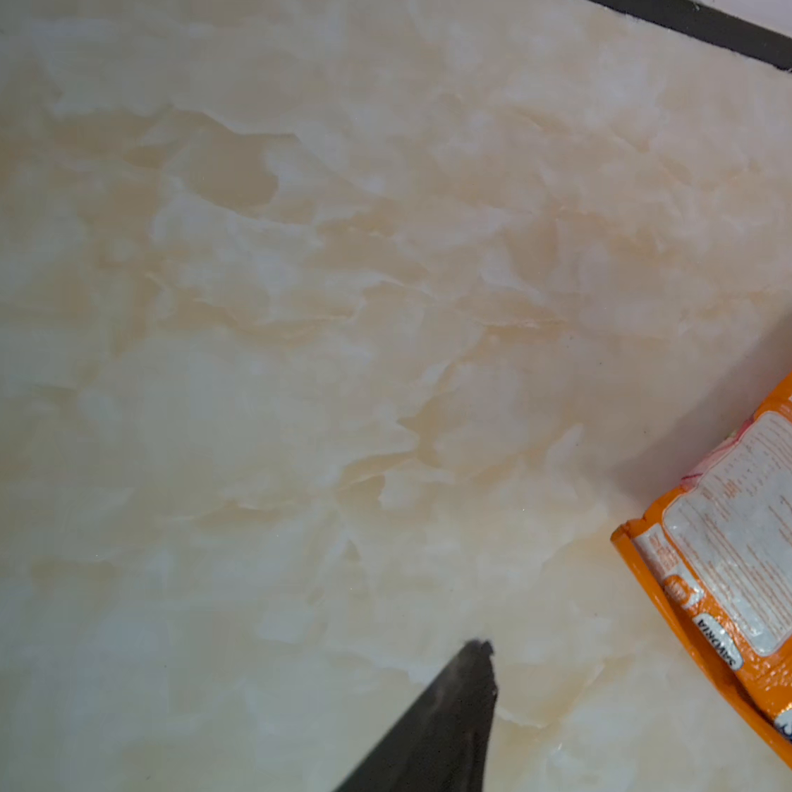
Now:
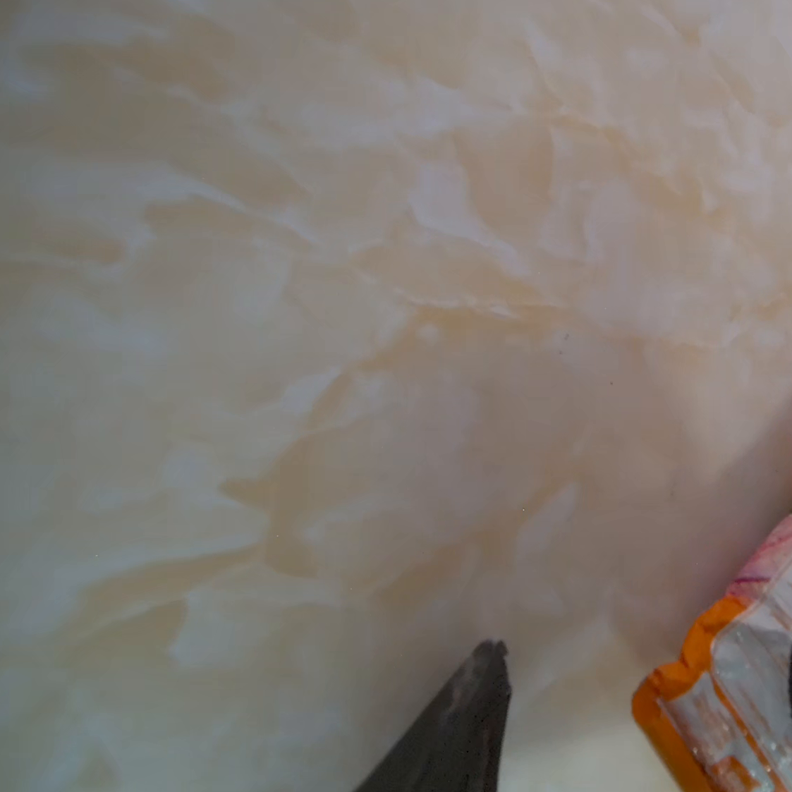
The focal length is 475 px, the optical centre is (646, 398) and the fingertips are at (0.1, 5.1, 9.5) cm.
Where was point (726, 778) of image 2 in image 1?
[674, 588]
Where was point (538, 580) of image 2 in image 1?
[560, 479]
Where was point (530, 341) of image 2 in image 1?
[549, 341]
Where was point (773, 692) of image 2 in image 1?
[701, 537]
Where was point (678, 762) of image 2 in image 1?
[642, 574]
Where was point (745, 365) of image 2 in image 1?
[693, 349]
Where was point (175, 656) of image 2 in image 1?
[381, 502]
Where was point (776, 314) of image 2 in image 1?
[716, 313]
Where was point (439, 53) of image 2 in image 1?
[492, 190]
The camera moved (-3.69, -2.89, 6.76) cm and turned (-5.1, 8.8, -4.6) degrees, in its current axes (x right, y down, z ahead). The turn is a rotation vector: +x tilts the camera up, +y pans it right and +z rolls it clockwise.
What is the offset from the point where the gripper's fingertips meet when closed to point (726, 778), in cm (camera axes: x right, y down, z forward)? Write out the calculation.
In image 1: (674, 588)
Lens distortion: small
Corrected for the turn = (674, 588) rotated by (5.1, -8.8, 4.6) degrees = (588, 540)
Shift in y = 540 − 778 = -238 px
Pixels from centre = 540 − 398 = 142 px
Depth = (focal length × move down − pixels from centre × move ahead) / shift = (475 × (-2.89) − 142 × 6.76) / (-238) = (-1372.75 − 959.92) / (-238) = -2332.67 / (-238) = 9.8 cm
Right of the camera ≈ 1.7 cm
Down from the camera ≈ 7.3 cm
From the fingertips = (right, down, depth) − fingertips = (1.7, 7.3, 9.8) − (0.1, 5.1, 9.5) = (1.6, 2.2, 0.3) cm
If I closed now, would that point be between the fingertips? no
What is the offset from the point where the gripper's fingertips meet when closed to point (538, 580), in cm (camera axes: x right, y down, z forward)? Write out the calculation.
In image 1: (560, 479)
Lens distortion: small
Corrected for the turn = (560, 479) rotated by (5.1, -8.8, 4.6) degrees = (478, 428)
Shift in y = 428 − 580 = -152 px
Pixels from centre = 428 − 398 = 30 px
Depth = (focal length × move down − pixels from centre × move ahead) / shift = (475 × (-2.89) − 30 × 6.76) / (-152) = (-1372.75 − 202.8) / (-152) = -1575.55 / (-152) = 10.4 cm
Right of the camera ≈ -2.3 cm
Down from the camera ≈ 3.7 cm
From the fingertips = (right, down, depth) − fingertips = (-2.3, 3.7, 10.4) − (0.1, 5.1, 9.5) = (-2.4, -1.4, 0.9) cm
If I closed now, would that point be between the fingertips? maybe
